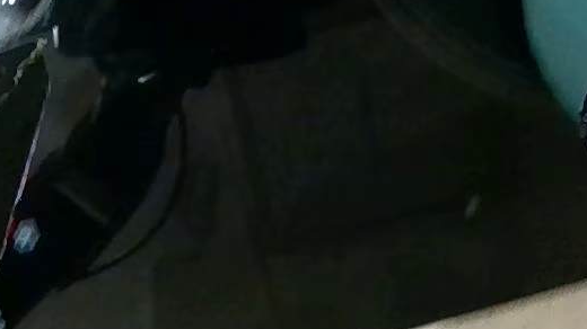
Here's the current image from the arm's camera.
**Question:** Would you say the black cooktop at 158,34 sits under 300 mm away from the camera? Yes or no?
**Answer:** yes

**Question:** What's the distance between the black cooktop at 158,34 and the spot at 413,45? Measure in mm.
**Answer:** 69 mm

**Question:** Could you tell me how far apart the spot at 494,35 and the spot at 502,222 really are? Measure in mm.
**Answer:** 61 mm

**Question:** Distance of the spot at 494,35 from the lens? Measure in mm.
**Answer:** 206 mm

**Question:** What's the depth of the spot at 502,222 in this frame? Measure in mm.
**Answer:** 234 mm

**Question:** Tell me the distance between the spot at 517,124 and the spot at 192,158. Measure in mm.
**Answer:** 96 mm

